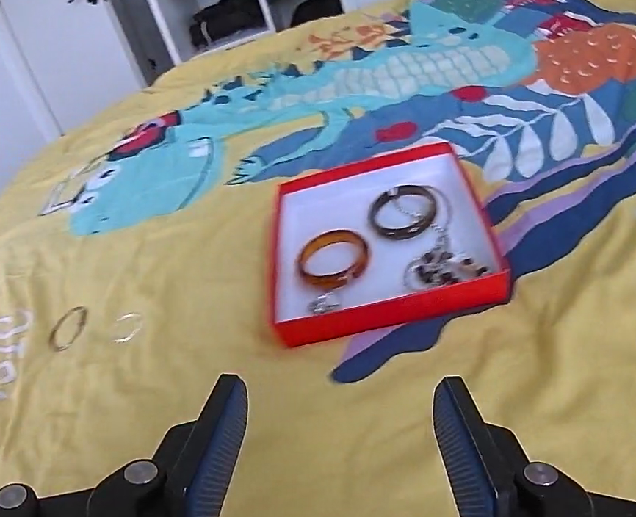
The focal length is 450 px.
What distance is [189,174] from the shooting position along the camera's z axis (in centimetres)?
71.8

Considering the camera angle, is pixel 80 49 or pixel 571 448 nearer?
pixel 571 448

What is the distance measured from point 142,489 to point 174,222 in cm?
57.8

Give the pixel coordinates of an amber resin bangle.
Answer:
(333, 261)

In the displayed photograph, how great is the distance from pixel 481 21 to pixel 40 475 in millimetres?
1086

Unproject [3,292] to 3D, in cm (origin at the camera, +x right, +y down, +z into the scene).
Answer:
(-53.7, 5.4, 63.5)

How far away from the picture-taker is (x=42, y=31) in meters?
1.81

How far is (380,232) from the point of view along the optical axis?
0.46 meters

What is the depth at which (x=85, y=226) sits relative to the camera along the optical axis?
0.71 metres

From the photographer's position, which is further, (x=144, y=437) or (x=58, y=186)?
(x=58, y=186)

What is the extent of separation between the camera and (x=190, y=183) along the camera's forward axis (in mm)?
692

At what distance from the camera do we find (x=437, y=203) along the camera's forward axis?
46.4 centimetres

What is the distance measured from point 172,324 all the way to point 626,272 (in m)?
0.44

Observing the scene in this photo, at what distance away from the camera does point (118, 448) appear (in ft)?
1.19

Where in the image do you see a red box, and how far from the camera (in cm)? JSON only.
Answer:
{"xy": [290, 331], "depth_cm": 38.4}

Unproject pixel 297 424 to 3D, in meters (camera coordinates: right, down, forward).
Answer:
(-0.016, 0.128, 0.334)

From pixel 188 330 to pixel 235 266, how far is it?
0.301 feet

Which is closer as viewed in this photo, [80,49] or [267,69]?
[267,69]

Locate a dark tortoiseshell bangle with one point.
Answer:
(403, 214)

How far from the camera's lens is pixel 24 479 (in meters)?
0.35
